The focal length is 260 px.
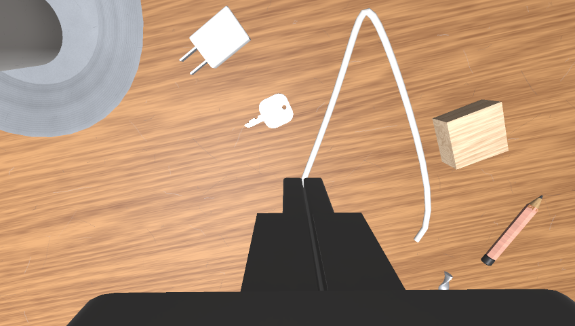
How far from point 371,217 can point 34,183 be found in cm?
34.1

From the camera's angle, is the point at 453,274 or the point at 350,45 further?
the point at 453,274

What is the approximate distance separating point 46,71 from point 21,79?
0.02 metres

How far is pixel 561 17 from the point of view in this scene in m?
0.22

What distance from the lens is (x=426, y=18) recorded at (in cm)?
22.1

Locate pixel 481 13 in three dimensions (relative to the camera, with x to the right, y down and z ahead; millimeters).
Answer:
(162, -125, 220)

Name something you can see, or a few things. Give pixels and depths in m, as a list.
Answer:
- plate (76, 70): 0.224 m
- charger (217, 39): 0.208 m
- key (273, 112): 0.240 m
- pencil (511, 231): 0.278 m
- block (471, 133): 0.228 m

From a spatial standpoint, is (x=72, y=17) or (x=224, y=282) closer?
(x=72, y=17)

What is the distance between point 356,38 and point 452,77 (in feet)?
0.31

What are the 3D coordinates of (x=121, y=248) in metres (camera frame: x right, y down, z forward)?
(-0.180, 0.092, 0.285)

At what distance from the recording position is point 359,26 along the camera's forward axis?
0.711ft

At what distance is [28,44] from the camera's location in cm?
18.5

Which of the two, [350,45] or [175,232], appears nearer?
[350,45]

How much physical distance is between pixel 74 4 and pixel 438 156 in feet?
1.12

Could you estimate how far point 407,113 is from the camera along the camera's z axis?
0.790 ft

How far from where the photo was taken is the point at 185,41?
22.3cm

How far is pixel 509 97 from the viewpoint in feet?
0.80

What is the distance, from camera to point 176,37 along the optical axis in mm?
222
